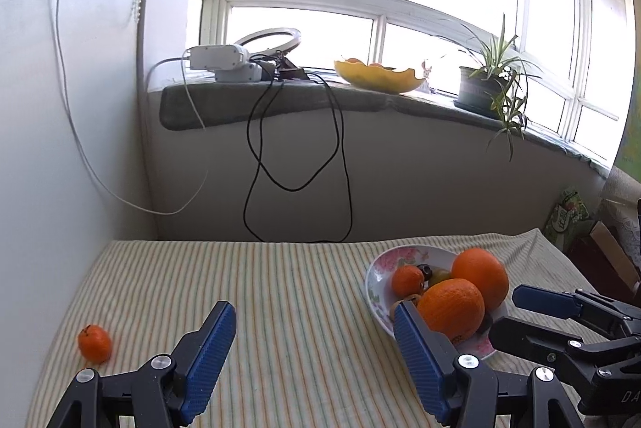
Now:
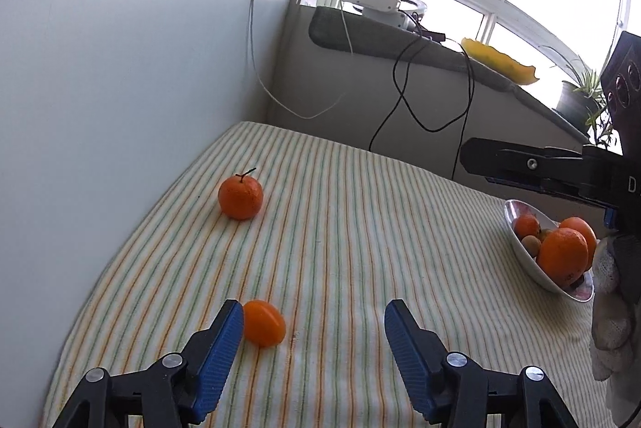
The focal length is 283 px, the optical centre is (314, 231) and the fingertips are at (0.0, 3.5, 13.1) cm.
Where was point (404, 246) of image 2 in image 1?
[239, 356]
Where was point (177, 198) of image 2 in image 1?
[59, 349]
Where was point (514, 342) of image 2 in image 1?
out of view
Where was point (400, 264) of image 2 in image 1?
[230, 380]
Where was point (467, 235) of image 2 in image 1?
[322, 320]
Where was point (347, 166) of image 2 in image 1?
[194, 274]
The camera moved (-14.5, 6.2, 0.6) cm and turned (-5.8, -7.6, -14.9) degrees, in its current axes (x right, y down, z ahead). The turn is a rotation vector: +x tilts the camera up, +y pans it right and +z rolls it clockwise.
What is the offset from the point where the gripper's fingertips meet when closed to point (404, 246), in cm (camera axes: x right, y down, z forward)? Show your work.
In image 1: (239, 356)
Lens distortion: too large to triangulate
Depth by eye: about 24.9 cm
Right of the camera: about 8.2 cm
Down from the camera: about 1.3 cm
From the fingertips = (right, down, depth) - fingertips = (8.2, 1.3, 24.9) - (0.0, 3.5, 13.1) = (8.2, -2.2, 11.8) cm
Between the fingers? no
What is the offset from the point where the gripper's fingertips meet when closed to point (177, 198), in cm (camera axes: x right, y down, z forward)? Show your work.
In image 1: (59, 349)
Lens distortion: too large to triangulate
Depth by eye: about 22.4 cm
Right of the camera: about -11.9 cm
Down from the camera: about -2.9 cm
From the fingertips = (right, down, depth) - fingertips = (-11.9, -2.9, 22.4) - (0.0, 3.5, 13.1) = (-11.9, -6.4, 9.3) cm
Between the fingers? no
